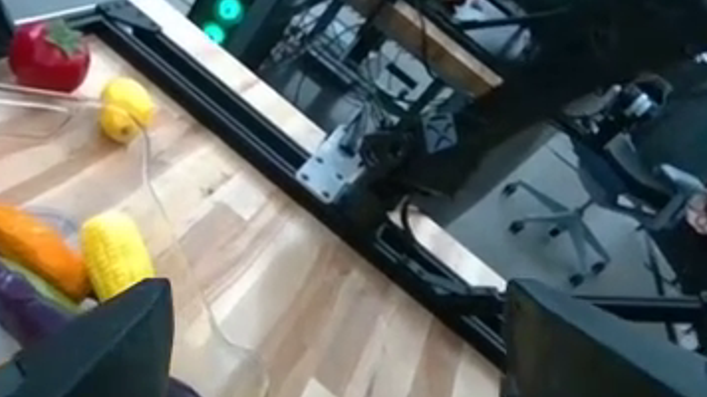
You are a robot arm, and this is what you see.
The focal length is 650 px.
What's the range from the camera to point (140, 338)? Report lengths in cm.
8.4
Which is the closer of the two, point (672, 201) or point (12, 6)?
point (12, 6)
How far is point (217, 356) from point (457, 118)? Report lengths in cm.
32.3
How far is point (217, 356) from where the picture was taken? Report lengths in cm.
49.6
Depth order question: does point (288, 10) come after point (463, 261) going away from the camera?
yes
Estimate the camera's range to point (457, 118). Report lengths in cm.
64.1
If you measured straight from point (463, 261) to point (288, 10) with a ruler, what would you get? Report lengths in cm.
136.1
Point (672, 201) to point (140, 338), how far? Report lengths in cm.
342.7
